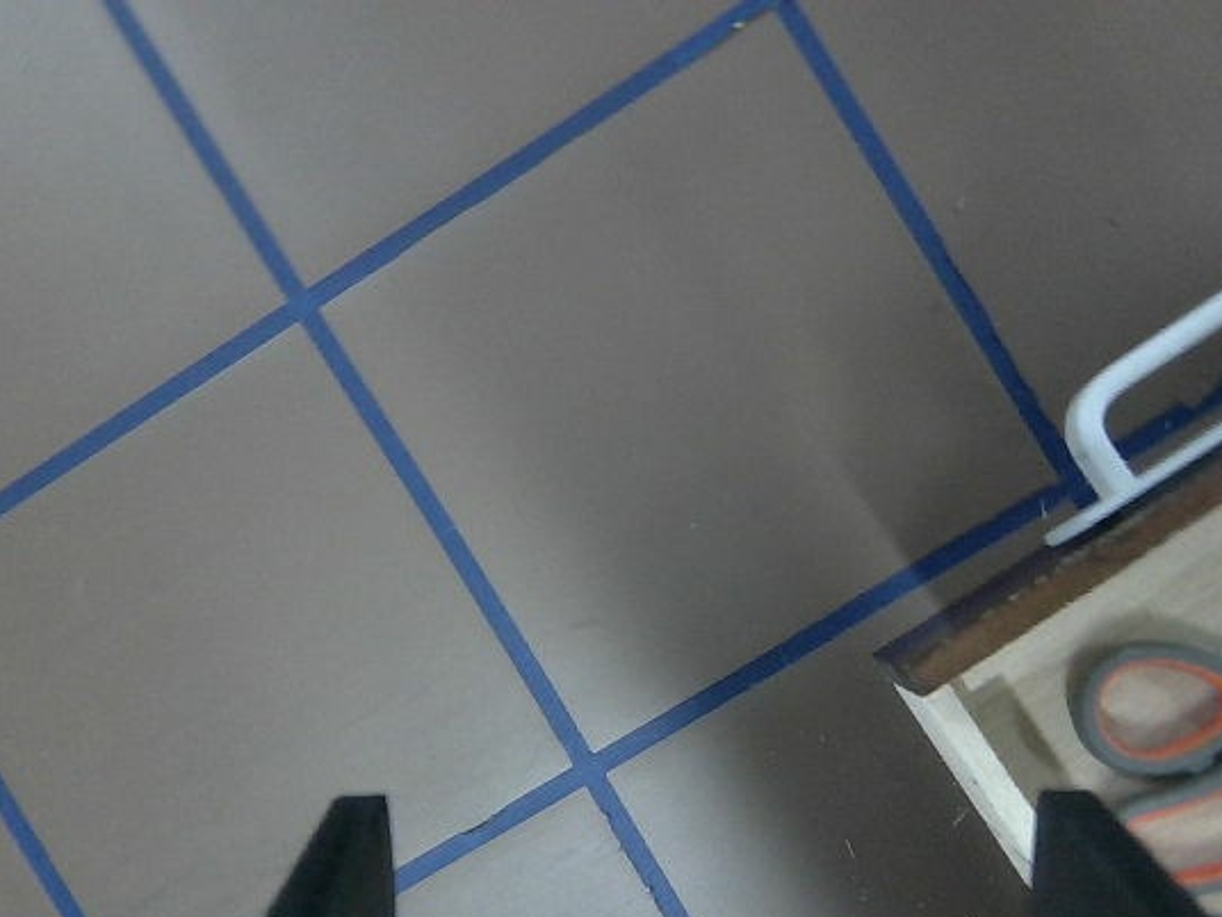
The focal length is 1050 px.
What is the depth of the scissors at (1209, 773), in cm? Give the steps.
Actual span ≈ 9.4 cm
Opposite edges: (1209, 653), (1209, 888)
Apparent span = 888 − 653 = 235 px
Depth = focal length × actual span / apparent span = 1050 × 9.4 / 235 = 42.0 cm
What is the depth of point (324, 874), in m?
0.12
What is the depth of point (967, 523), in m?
0.45
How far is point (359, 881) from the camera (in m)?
0.12
